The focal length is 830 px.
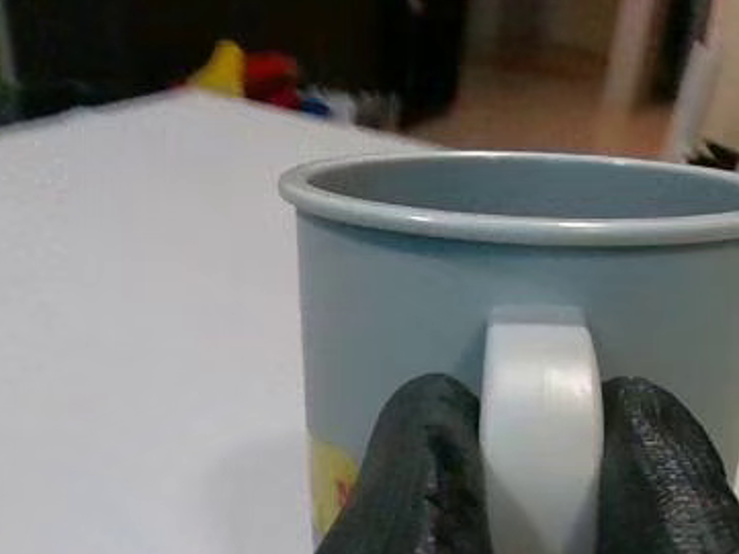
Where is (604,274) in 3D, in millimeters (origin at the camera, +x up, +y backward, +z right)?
(0, -100, 29)

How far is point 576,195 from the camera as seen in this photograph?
177 millimetres

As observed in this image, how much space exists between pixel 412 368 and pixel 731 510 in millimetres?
51

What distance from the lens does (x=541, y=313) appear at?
0.326 ft

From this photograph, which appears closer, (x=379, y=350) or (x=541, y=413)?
(x=541, y=413)

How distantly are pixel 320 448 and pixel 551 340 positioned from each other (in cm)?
5.9

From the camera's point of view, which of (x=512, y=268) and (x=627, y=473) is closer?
(x=627, y=473)

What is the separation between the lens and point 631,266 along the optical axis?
0.101 metres

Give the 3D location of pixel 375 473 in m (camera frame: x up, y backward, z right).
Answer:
(-0.017, -0.073, 0.001)

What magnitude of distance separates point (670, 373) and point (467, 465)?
1.82 inches

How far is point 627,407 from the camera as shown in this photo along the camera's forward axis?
0.079 metres

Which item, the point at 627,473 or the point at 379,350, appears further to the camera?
the point at 379,350

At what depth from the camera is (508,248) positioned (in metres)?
0.100

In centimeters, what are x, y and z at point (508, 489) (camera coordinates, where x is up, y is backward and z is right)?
(-2.0, -7.5, 1.3)

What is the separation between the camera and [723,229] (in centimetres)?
10.3

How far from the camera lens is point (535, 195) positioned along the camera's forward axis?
180 mm

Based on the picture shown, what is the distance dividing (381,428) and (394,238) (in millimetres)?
30

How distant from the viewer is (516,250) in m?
0.100

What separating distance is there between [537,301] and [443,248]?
13 millimetres

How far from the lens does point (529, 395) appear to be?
0.078 meters

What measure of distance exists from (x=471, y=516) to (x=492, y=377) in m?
0.017
